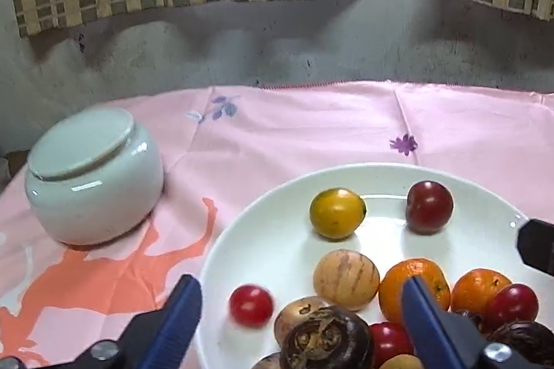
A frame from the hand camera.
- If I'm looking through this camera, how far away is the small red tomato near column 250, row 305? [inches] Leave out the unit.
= 8.1
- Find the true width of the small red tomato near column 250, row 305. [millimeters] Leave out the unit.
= 28
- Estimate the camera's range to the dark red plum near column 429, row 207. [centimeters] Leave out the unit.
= 25.9
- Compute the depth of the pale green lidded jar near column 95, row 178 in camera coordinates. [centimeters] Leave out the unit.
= 25.2
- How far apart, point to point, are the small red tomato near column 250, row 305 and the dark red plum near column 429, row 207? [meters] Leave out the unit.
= 0.148
